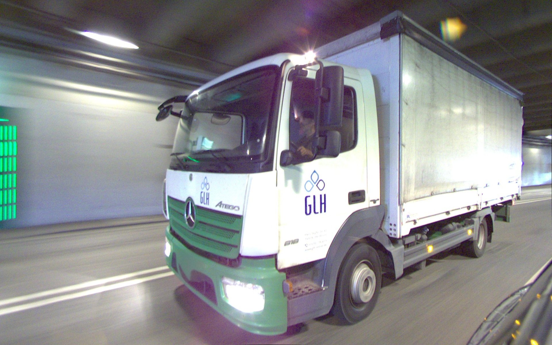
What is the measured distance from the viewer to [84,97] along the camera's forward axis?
767cm

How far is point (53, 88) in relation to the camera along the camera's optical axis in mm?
7243

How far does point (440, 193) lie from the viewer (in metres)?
3.59

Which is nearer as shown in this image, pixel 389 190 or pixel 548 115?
pixel 389 190

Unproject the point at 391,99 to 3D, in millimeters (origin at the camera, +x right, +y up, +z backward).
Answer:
(1367, 771, -3284)

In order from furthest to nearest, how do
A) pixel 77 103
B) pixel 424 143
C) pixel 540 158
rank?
pixel 540 158 > pixel 77 103 > pixel 424 143

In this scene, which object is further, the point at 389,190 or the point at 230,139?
the point at 389,190

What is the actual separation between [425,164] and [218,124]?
2787mm

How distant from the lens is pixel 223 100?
3.55 meters

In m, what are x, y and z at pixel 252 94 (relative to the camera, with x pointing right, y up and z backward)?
(-0.22, 0.79, -3.12)

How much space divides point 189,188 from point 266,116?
167cm

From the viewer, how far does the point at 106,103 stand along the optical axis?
7.97m

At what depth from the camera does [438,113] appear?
350cm

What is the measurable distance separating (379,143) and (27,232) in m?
7.35

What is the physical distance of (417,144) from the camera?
10.4 ft

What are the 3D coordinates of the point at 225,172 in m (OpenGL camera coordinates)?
(-0.48, -0.04, -2.91)

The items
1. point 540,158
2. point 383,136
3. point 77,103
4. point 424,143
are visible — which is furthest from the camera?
point 540,158

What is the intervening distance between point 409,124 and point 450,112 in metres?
1.08

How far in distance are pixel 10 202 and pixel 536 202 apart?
799 inches

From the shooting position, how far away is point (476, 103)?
427cm

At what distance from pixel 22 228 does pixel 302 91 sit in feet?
24.9

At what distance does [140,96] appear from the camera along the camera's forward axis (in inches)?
337

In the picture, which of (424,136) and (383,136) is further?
(424,136)
